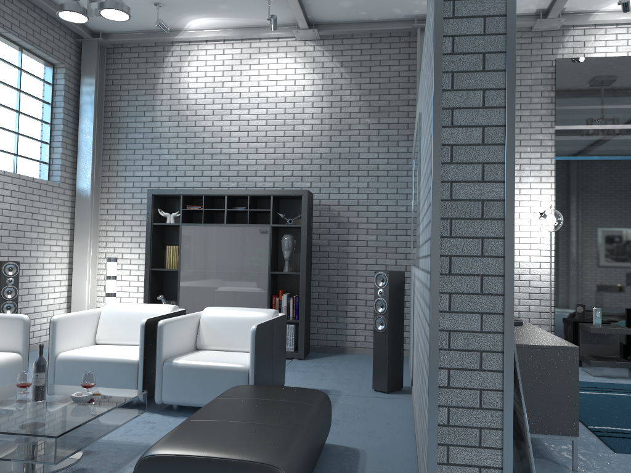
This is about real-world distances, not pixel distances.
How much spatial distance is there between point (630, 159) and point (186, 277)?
5.20 metres

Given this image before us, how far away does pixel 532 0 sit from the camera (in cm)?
593

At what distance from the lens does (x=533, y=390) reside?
3.05m

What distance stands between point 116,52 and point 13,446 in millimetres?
5874

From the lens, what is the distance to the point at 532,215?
6.37 metres

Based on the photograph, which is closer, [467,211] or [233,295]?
[467,211]

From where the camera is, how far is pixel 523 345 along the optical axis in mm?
3067

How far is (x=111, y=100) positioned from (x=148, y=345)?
4.37 metres

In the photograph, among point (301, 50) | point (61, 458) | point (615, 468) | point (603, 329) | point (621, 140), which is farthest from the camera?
point (301, 50)

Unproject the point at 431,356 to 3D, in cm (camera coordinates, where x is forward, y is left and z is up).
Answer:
(209, -45, -46)

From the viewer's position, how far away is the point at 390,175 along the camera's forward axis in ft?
21.8

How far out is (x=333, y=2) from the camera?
6099 millimetres

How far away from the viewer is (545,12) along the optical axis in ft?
20.3

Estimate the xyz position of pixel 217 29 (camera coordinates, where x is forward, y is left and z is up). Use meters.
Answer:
(6.84, 1.22, 2.59)

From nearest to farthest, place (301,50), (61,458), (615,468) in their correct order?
(61,458) < (615,468) < (301,50)

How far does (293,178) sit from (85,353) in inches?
136

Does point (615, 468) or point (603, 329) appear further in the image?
point (603, 329)

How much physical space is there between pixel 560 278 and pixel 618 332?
83cm

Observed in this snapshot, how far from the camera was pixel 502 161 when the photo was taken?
6.86 ft

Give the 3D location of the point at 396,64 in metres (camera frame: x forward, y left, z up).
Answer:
(6.69, -0.99, 2.10)

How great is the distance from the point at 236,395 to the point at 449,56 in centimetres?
212

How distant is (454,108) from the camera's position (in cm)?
213

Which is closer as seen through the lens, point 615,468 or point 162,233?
point 615,468
